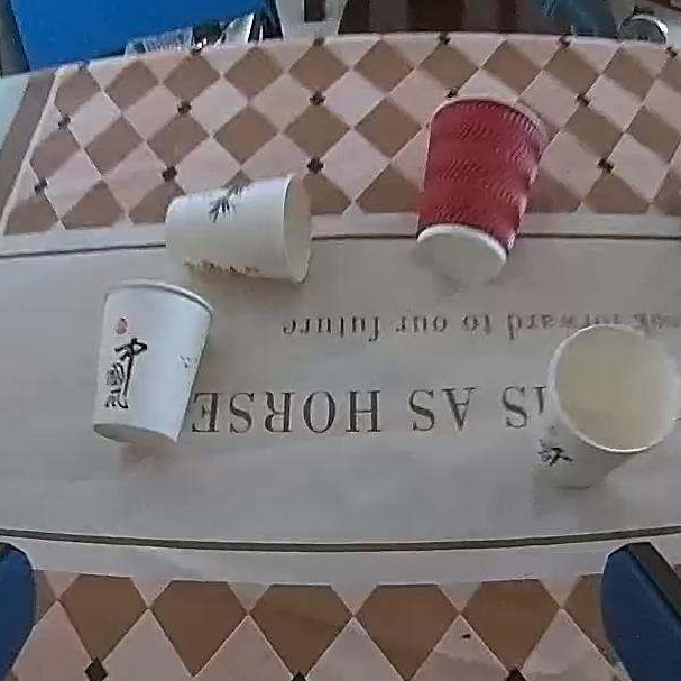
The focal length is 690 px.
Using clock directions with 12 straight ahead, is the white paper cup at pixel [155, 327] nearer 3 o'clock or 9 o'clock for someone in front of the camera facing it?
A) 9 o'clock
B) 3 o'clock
B
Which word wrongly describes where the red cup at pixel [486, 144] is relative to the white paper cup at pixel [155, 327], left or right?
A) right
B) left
B
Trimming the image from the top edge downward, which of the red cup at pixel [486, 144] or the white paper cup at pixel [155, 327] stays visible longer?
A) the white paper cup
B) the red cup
A
